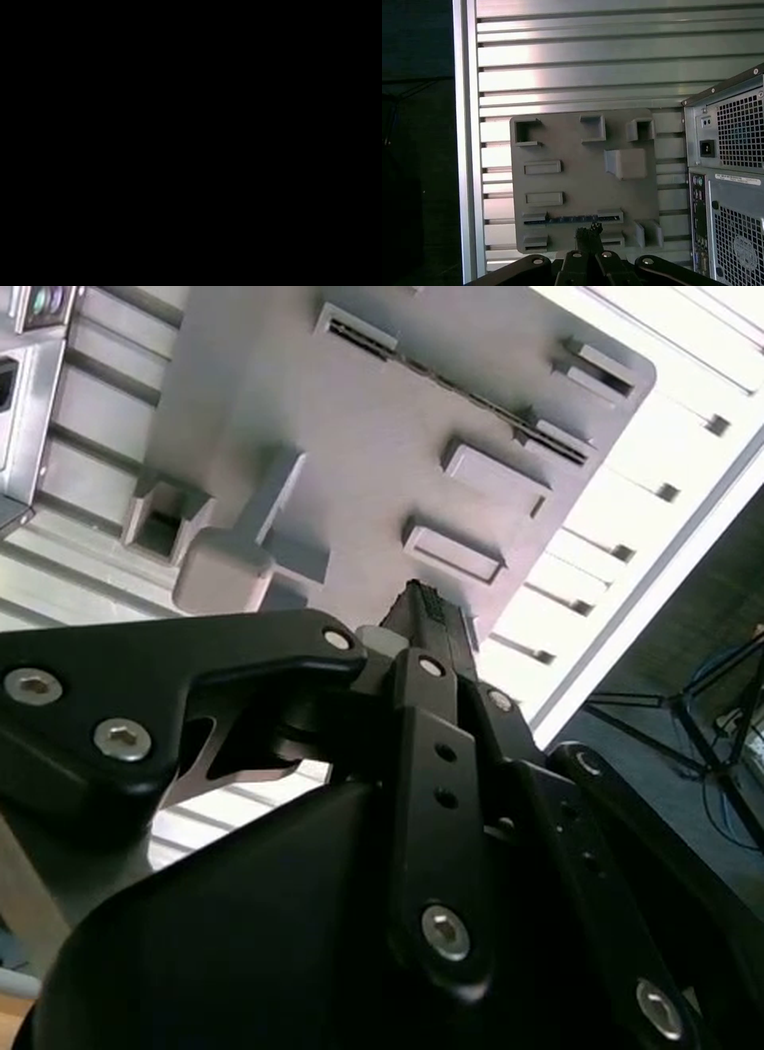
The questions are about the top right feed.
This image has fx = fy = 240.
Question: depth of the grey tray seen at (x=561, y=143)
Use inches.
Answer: 14.2 inches

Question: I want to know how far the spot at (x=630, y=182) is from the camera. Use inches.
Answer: 14.1 inches

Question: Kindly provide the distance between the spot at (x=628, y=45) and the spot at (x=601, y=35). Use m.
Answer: 0.046 meters

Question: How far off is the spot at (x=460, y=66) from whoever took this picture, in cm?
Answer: 37.2 centimeters

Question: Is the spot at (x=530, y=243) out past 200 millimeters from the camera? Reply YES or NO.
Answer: YES

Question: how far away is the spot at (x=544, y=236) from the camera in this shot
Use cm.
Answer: 35.5 centimeters

